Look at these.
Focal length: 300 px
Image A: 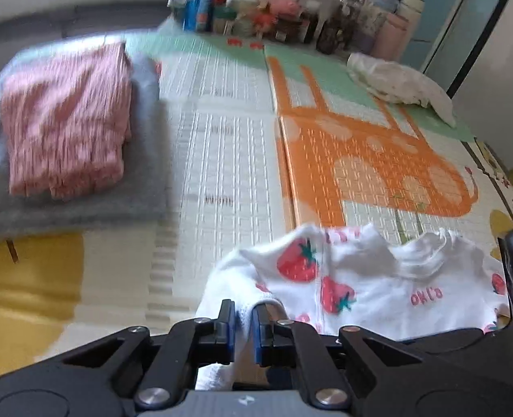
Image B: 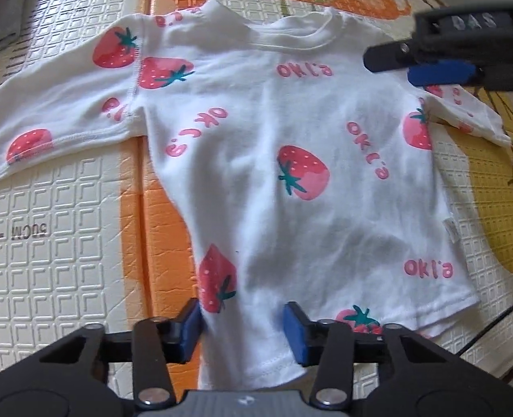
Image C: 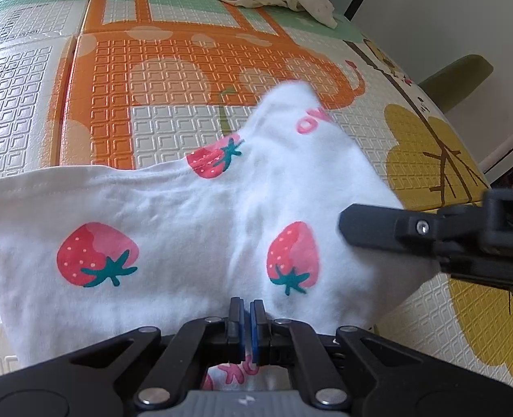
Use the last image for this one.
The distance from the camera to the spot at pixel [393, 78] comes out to 0.483 meters.
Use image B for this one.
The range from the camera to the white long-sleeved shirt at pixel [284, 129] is 0.209 meters.
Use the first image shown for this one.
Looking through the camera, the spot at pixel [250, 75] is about 0.490 meters away.
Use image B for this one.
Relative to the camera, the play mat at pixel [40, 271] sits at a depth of 0.149 meters.
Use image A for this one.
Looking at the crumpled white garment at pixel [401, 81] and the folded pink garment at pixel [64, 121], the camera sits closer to the folded pink garment.
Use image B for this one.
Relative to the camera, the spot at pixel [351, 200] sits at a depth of 0.207 meters.
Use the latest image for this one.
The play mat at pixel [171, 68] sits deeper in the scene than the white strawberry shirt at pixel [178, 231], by 0.109 meters.
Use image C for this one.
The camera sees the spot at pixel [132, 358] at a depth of 0.068 meters.
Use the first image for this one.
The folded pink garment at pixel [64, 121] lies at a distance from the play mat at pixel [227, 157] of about 0.180 meters.
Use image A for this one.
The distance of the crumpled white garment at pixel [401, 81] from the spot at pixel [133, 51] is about 0.544 meters.
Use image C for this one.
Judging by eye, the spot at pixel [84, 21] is 0.291 meters from the camera.
